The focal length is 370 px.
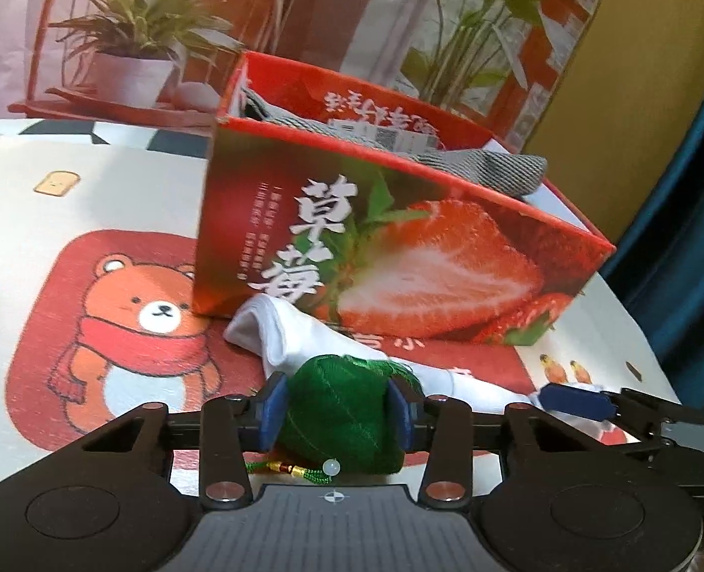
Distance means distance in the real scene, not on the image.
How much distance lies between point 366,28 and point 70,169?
44.5 cm

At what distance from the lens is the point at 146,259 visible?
23.4 centimetres

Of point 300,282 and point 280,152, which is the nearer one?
point 280,152

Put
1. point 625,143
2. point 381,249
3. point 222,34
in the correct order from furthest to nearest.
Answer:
point 625,143 > point 222,34 > point 381,249

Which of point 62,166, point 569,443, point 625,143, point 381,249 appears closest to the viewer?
point 569,443

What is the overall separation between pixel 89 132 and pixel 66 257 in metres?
0.241

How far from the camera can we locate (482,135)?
395 mm

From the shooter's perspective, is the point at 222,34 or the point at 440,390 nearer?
the point at 440,390

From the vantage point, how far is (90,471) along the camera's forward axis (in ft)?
0.176

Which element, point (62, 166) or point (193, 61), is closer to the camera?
point (62, 166)

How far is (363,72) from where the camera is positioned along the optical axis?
51.7cm

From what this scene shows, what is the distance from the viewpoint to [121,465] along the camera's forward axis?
0.058 m

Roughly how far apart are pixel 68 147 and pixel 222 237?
29.2 centimetres

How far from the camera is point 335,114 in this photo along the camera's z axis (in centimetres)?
35.1

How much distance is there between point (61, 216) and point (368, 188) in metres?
0.242

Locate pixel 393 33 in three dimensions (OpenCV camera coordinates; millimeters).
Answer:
(67, -385, 475)

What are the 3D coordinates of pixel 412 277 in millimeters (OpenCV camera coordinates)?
(36, -5, 225)

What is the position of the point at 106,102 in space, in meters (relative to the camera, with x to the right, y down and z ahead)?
(-0.387, -0.296, 0.448)

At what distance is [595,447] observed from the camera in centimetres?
6.6

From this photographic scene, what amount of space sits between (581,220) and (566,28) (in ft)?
1.606

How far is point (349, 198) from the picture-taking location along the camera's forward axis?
17.9 centimetres

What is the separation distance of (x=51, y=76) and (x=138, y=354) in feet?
1.830

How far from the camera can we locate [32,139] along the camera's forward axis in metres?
0.286
